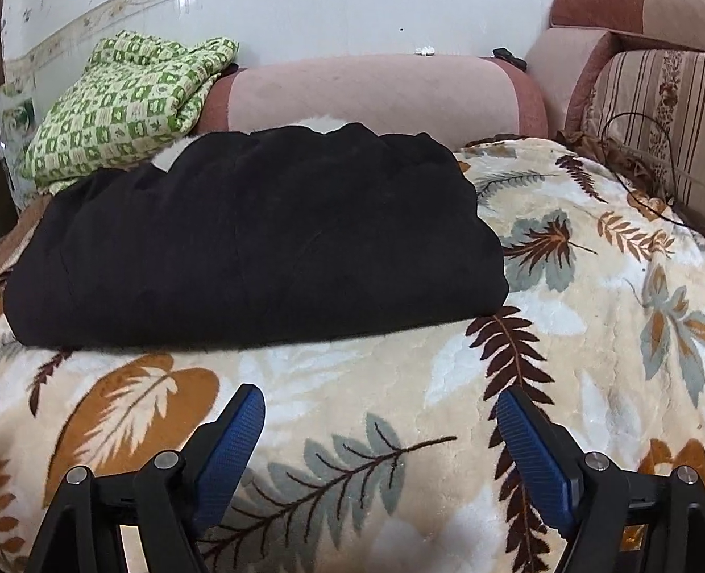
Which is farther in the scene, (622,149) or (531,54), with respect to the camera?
(531,54)

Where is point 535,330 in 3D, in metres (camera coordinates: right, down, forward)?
(0.142, 0.034, 0.244)

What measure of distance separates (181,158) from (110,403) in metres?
0.230

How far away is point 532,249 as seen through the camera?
13.28 inches

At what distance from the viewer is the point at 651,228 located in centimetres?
36.9

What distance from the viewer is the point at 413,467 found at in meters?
0.168

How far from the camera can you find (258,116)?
641 mm

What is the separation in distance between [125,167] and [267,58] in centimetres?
48.2

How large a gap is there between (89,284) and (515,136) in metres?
0.796

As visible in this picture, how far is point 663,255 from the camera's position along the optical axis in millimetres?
288

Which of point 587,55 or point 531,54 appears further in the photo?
point 531,54

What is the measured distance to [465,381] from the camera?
212 millimetres

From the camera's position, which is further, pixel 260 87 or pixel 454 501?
pixel 260 87

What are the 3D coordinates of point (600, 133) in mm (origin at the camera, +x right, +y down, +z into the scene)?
(538, -345, 576)

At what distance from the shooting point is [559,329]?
9.40 inches

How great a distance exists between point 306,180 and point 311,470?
206mm

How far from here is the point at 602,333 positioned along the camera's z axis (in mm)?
224
